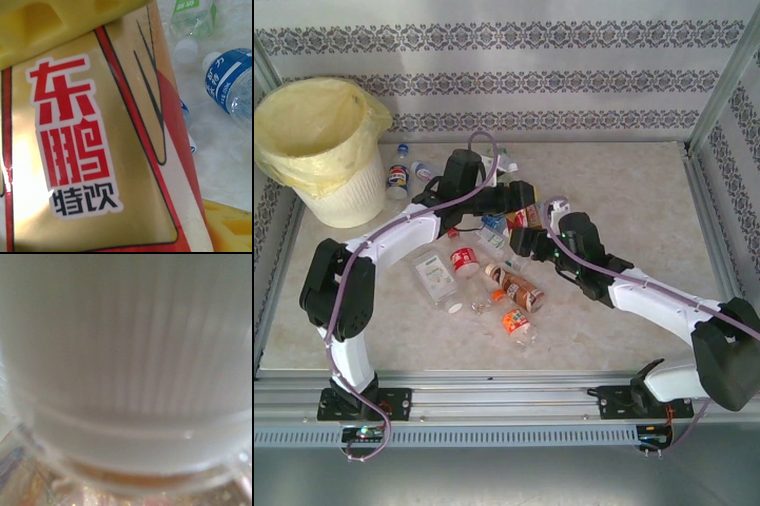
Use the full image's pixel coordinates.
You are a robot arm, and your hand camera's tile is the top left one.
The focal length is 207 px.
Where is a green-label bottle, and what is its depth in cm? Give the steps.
Position in the image: (193, 13)
Edge pixels: (170, 32), (212, 32)
Span in pixels = 212 - 170 = 42 px
Physical span ≈ 6.3 cm
Distance from the camera = focal length · physical span / span in pixels = 207 · 6.3 / 42 = 31.0 cm
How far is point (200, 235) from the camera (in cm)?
5.8
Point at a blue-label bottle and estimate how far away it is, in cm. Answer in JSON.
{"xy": [243, 78], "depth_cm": 19.6}
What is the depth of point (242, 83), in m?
0.196
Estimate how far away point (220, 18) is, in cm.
33.1
